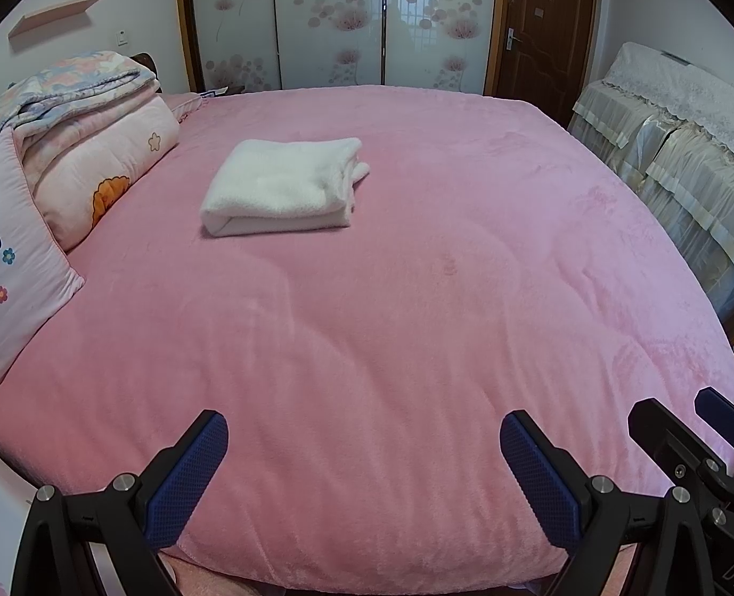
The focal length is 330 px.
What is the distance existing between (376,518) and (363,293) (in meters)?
0.30

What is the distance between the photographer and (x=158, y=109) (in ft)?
2.71

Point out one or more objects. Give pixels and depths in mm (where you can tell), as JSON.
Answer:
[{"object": "pink bed cover", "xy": [390, 306], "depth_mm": 458}, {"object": "white fluffy garment", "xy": [283, 187], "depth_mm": 585}, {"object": "brown door", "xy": [544, 30]}]

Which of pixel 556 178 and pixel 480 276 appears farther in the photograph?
pixel 556 178

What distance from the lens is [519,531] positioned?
0.26 m

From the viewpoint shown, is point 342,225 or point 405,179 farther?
point 405,179

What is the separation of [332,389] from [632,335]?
50.7 centimetres

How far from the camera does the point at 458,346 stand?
1.357ft

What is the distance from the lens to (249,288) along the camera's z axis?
0.49 meters

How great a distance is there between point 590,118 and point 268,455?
7.413 ft

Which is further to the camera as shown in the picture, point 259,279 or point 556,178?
point 556,178

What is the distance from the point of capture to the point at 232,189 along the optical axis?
0.56m

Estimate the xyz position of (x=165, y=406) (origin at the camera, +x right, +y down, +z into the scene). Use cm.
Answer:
(-26.2, 13.7, 35.2)

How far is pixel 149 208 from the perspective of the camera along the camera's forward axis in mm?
682

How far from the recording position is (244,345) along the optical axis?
1.375ft

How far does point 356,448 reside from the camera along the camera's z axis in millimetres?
327

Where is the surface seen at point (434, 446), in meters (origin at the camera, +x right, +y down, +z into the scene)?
(0.075, 0.161, 0.327)

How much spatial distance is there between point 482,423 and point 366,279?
0.872 feet
